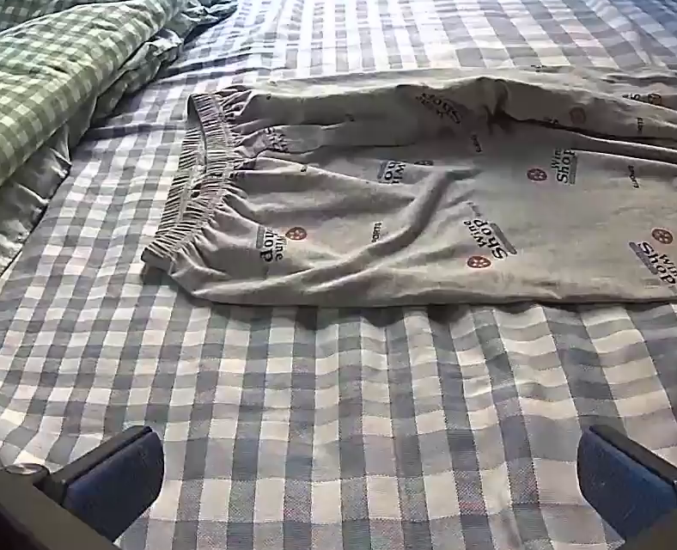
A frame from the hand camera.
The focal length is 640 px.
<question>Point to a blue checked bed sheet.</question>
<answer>(362, 405)</answer>
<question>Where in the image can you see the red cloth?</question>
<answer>Can't see any red cloth.</answer>
